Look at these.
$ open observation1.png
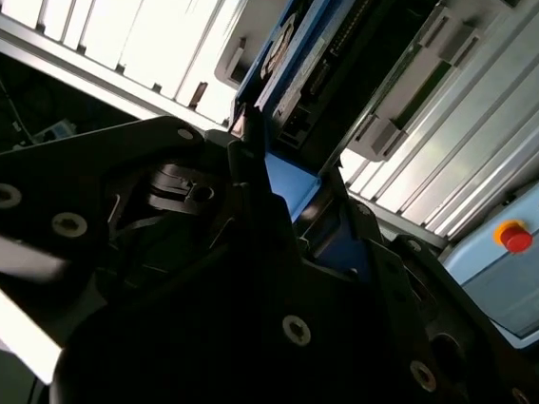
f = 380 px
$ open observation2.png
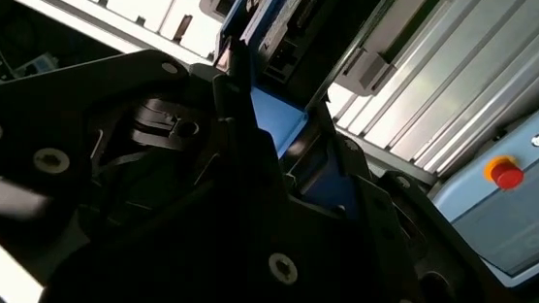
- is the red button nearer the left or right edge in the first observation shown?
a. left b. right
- b.
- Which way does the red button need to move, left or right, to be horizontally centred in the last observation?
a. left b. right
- a.
